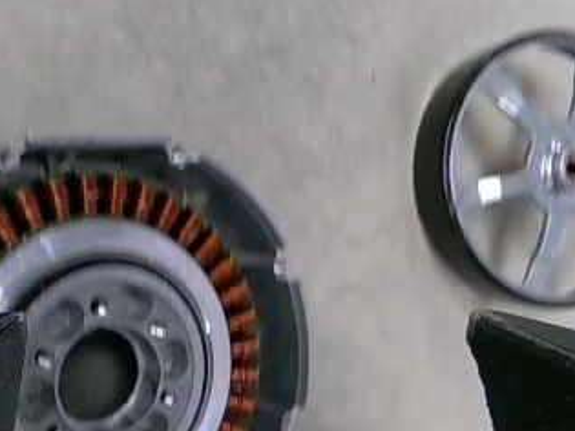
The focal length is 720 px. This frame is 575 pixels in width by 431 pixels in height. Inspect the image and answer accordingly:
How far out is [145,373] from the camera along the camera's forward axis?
5.35 inches

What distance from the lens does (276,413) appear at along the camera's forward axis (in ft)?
0.509

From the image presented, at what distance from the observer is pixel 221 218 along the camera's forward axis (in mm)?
148

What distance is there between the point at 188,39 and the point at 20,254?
7.2 centimetres

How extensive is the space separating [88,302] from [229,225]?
3.5 centimetres

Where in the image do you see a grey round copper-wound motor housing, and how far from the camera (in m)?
(77, 388), 0.131 m

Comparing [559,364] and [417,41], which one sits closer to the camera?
[559,364]

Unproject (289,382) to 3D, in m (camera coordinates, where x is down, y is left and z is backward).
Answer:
(0.036, -0.001, -0.155)

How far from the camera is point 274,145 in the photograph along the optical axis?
0.606 feet

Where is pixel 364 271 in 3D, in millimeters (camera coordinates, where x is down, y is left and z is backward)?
(16, -21, -206)

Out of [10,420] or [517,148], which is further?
[517,148]

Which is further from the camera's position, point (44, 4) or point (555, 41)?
point (555, 41)

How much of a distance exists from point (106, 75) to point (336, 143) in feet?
0.228

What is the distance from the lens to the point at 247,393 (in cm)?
15.2

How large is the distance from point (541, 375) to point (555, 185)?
14.3 centimetres

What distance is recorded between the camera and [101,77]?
152mm

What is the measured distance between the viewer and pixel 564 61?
0.267 metres

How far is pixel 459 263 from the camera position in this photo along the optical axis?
0.222m
